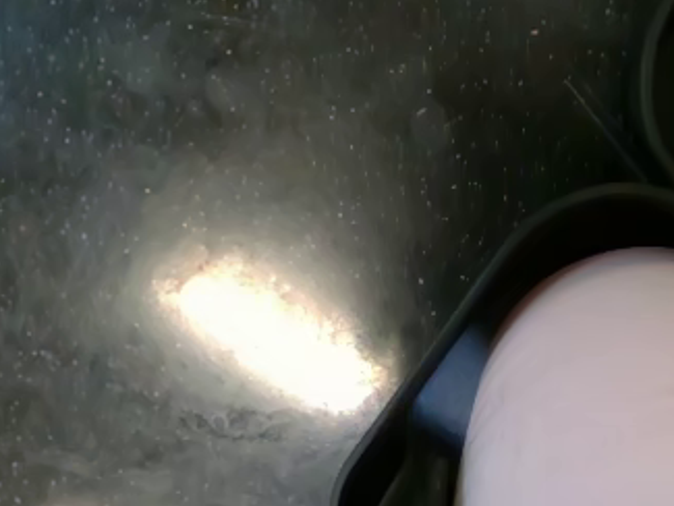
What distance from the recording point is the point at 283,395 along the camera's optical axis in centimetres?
15.5

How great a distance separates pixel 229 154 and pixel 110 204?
1.15 inches

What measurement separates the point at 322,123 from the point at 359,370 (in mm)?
54

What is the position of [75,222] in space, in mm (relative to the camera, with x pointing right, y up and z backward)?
(-57, 6, -157)

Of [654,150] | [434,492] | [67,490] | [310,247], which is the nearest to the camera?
[434,492]

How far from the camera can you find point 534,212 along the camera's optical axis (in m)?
0.138

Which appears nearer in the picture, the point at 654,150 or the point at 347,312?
the point at 654,150

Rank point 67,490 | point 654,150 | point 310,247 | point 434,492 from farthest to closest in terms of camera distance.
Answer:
point 67,490 > point 310,247 > point 654,150 > point 434,492

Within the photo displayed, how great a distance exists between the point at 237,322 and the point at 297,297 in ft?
0.050

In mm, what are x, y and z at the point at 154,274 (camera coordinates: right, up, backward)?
(-40, -5, -156)

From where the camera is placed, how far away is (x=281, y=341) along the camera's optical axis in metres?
0.153

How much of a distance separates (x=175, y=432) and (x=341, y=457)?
0.040m

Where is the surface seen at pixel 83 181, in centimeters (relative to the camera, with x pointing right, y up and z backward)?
(-5.4, 1.5, -15.5)

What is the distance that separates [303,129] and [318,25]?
21mm

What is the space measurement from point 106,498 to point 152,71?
3.97 inches

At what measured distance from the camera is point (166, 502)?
16.5 cm

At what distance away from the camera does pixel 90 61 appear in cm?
15.0

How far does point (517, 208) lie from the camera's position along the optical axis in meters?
0.139

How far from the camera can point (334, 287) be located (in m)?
0.149

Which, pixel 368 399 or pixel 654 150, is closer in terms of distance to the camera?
pixel 654 150

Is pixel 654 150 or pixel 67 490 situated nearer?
pixel 654 150

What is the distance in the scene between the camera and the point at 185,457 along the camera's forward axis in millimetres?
162

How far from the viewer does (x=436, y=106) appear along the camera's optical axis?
13.9 cm
